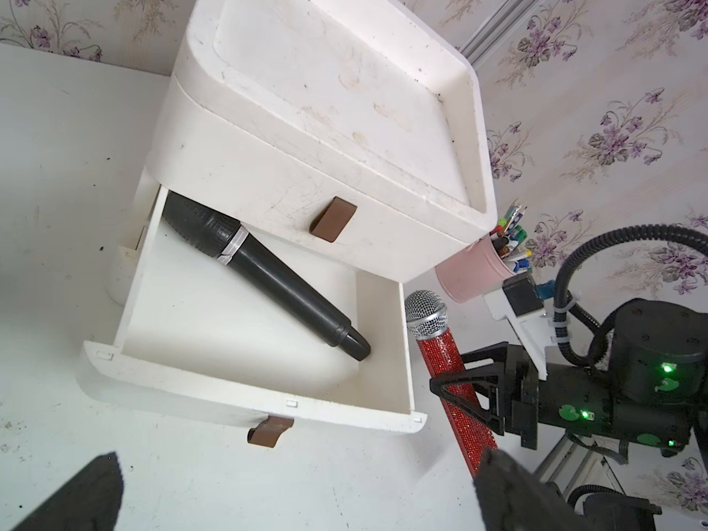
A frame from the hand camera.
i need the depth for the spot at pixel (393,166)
Around 25.2 centimetres.

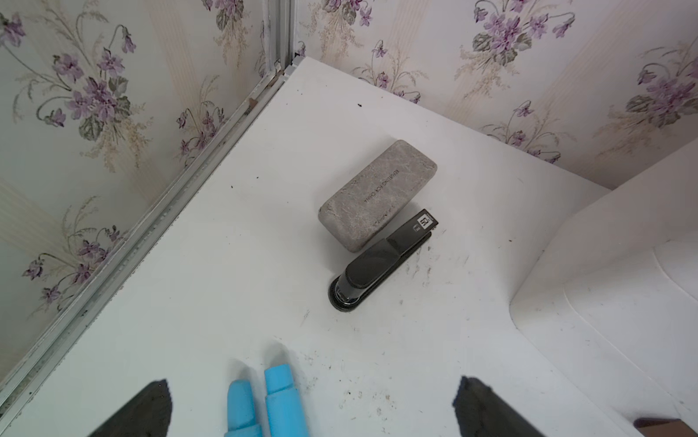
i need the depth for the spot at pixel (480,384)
Around 9.1 centimetres.

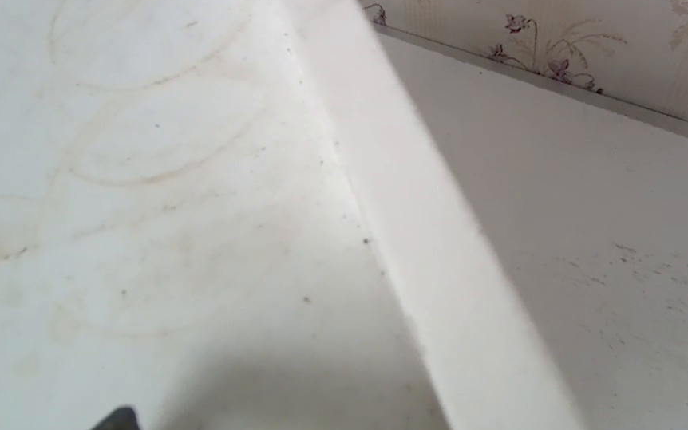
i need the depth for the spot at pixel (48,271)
Around 12.9 centimetres.

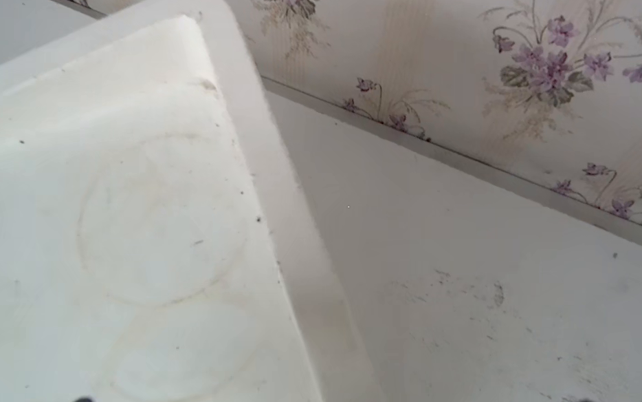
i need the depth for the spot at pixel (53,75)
Around 17.3 centimetres.

